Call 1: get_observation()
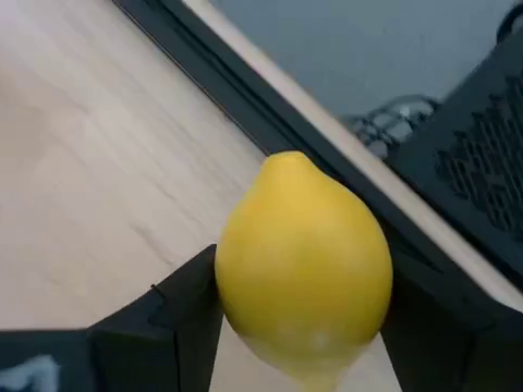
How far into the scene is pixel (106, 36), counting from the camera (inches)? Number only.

6.2

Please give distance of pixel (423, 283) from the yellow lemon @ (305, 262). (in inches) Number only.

1.0

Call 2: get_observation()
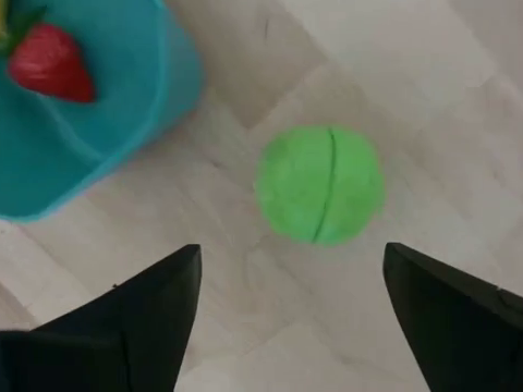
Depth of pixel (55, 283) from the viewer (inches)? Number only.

8.2

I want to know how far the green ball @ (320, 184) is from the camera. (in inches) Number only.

4.9

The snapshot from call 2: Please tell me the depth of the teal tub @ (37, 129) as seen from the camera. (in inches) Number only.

6.7

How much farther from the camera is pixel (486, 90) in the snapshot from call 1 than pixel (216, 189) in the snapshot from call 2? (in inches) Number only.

10.1

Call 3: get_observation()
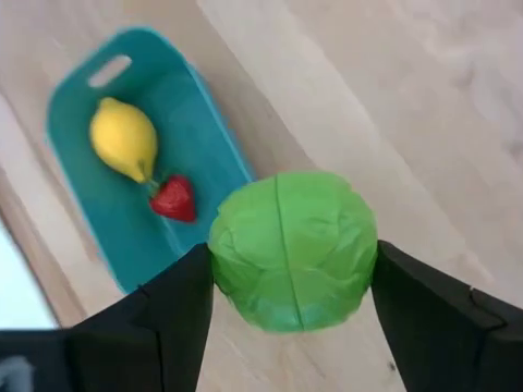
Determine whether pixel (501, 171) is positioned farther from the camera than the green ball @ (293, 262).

yes

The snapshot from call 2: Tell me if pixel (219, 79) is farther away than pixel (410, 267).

yes

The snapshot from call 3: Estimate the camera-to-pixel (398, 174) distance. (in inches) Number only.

8.4

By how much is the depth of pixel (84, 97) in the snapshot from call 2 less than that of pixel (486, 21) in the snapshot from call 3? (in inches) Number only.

1.3

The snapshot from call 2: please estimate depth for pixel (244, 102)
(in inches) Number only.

6.2

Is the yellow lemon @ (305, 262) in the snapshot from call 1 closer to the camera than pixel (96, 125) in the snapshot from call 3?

yes

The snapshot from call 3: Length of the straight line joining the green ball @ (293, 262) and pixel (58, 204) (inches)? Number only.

10.9

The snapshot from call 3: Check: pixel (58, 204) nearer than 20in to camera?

yes

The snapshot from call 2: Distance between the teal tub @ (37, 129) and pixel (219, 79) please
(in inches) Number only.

3.7

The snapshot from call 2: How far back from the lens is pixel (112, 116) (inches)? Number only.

6.6

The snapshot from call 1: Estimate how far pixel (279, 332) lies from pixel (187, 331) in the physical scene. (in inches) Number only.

0.7

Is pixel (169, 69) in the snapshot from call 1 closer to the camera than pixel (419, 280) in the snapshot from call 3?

no

